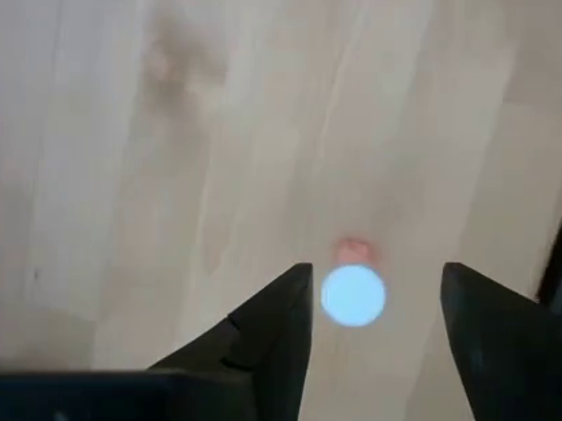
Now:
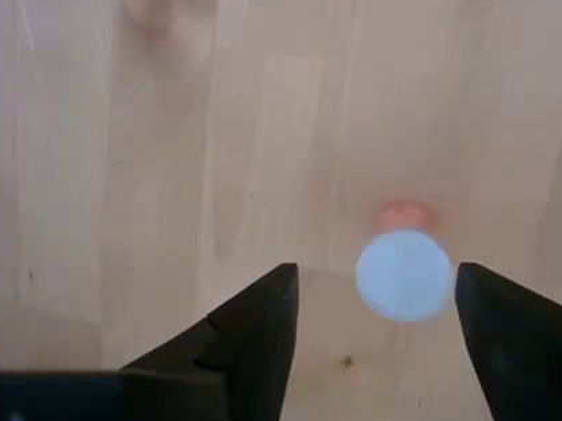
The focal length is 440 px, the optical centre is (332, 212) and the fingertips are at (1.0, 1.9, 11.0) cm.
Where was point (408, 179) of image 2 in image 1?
[358, 222]
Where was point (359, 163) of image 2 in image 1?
[323, 206]
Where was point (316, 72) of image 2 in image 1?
[297, 134]
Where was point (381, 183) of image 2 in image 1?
[338, 223]
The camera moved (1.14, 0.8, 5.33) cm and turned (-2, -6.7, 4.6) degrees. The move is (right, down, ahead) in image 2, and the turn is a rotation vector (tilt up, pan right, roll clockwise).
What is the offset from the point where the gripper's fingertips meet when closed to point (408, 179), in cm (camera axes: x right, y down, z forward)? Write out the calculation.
Same point in image 1: (358, 222)
Lens distortion: small
Without the rotation = (358, 222) rotated by (2, 6.7, -4.6) degrees = (410, 202)
Parallax in y = 202 - 179 = 23 px
Pixels from centre = 202 - 212 = -10 px
Depth = (focal length * move down - pixels from centre * move ahead) / parallax = (440 * 0.8 - (-10) * 5.33) / 23 = (352 - (-53.3)) / 23 = 405.3 / 23 = 17.6 cm
Right of the camera = (x - centre x) * depth / focal length = (408 - 332) * 17.6 / 440 = 3.0 cm
Down from the camera = (y - centre y) * depth / focal length = (179 - 212) * 17.6 / 440 = -1.3 cm
Offset = (right, down, depth) - fingertips = (3.0, -1.3, 17.6) - (1.0, 1.9, 11.0) = (2.0, -3.2, 6.6) cm
Between the fingers? no
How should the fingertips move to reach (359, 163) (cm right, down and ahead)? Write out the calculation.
Same point in image 1: (323, 206)
Lens distortion: small
Without the rotation = (323, 206) rotated by (2, 6.7, -4.6) degrees = (373, 189)
Parallax in y = 189 - 163 = 26 px
Pixels from centre = 189 - 212 = -23 px
Depth = (focal length * move down - pixels from centre * move ahead) / parallax = (440 * 0.8 - (-23) * 5.33) / 26 = (352 - (-122.59)) / 26 = 474.59 / 26 = 18.3 cm
Right of the camera = (x - centre x) * depth / focal length = (359 - 332) * 18.3 / 440 = 1.1 cm
Down from the camera = (y - centre y) * depth / focal length = (163 - 212) * 18.3 / 440 = -2.0 cm
Offset = (right, down, depth) - fingertips = (1.1, -2.0, 18.3) - (1.0, 1.9, 11.0) = (0.1, -3.9, 7.3) cm
Between the fingers? no
